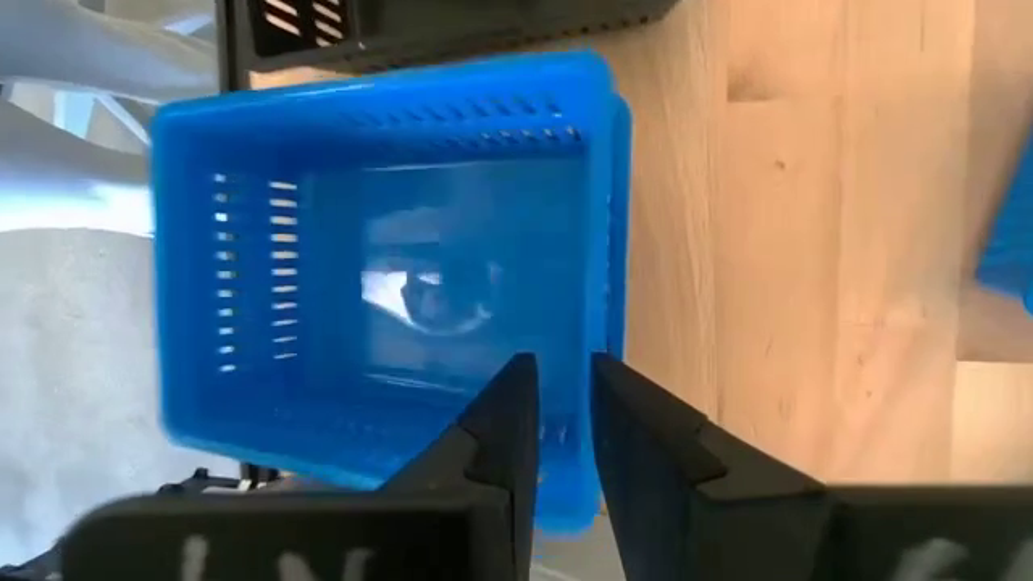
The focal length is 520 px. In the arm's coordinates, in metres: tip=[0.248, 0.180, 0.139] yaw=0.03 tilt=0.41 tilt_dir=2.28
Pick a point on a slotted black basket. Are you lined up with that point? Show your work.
Slotted black basket: pixel (302, 45)
Where the gripper would land: (618, 317)
Offset right in the picture ≈ -0.150 m
Offset up in the picture ≈ 0.131 m
Picture right, in the arm's axes = (cos(yaw), sin(yaw)) = (cos(0.03), sin(0.03)) = (1.000, 0.030)
Picture up, in the arm's axes = (-sin(yaw), cos(yaw)) = (-0.030, 1.000)
Move = offset right · picture right + offset up · picture up = -0.150 · (1.000, 0.030) + 0.131 · (-0.030, 1.000) = (-0.154, 0.127) m
Target = tip + move = (0.248, 0.180) + (-0.154, 0.127) = (0.094, 0.307) m
Length of the move = √((-0.154)² + 0.127²) = 0.200 m
Lined up (within 0.02 m)? 0.200 ≥ 0.02, so no
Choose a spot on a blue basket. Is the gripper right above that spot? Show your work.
Blue basket: pixel (393, 207)
Where the gripper would land: (618, 317)
Offset right in the picture ≈ -0.117 m
Offset up in the picture ≈ 0.056 m
Picture right, in the arm's axes = (cos(yaw), sin(yaw)) = (cos(0.03), sin(0.03)) = (1.000, 0.030)
Picture up, in the arm's axes = (-sin(yaw), cos(yaw)) = (-0.030, 1.000)
Move = offset right · picture right + offset up · picture up = -0.117 · (1.000, 0.030) + 0.056 · (-0.030, 1.000) = (-0.119, 0.052) m
Target = tip + move = (0.248, 0.180) + (-0.119, 0.052) = (0.129, 0.232) m
Length of the move = √((-0.119)² + 0.052²) = 0.130 m
Lined up (within 0.02 m)? 0.130 ≥ 0.02, so no
